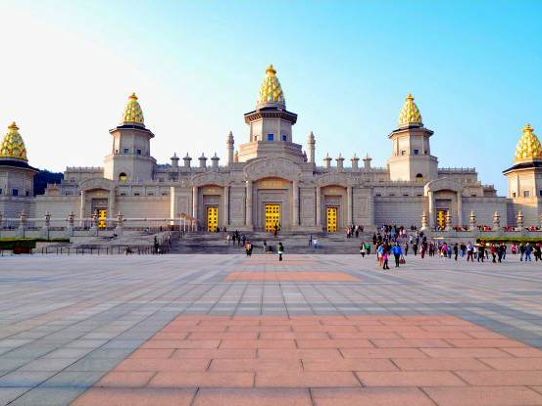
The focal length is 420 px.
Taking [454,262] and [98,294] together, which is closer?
[98,294]

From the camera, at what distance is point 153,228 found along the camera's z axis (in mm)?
47890

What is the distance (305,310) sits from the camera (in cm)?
902

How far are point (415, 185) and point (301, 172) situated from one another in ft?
56.3

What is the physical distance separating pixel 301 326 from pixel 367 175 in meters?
61.1

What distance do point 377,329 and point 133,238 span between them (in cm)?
3685

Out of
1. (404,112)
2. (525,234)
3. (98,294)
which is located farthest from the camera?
(404,112)

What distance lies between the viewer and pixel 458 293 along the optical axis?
38.2 feet

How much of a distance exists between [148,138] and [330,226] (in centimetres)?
3249

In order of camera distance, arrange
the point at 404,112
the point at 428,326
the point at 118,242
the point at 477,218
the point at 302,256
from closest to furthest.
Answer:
1. the point at 428,326
2. the point at 302,256
3. the point at 118,242
4. the point at 477,218
5. the point at 404,112

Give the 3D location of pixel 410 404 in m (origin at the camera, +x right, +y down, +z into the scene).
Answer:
(1.33, 1.93, 3.98)

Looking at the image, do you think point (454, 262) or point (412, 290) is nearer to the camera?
point (412, 290)

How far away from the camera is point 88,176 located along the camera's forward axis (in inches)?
2590

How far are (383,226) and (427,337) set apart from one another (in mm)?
45677

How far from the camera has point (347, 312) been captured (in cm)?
881

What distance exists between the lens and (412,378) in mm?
4729

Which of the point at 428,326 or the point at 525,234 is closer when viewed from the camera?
the point at 428,326

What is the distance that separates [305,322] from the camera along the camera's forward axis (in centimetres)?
777

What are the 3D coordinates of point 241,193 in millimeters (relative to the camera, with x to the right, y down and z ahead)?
(-3616, -1205, 51246)

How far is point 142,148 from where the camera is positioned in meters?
63.9

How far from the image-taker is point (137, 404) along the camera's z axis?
13.0 feet

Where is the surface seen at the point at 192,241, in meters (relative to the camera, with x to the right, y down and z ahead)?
(-7.64, 3.72, 40.65)

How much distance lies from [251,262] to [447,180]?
128 feet
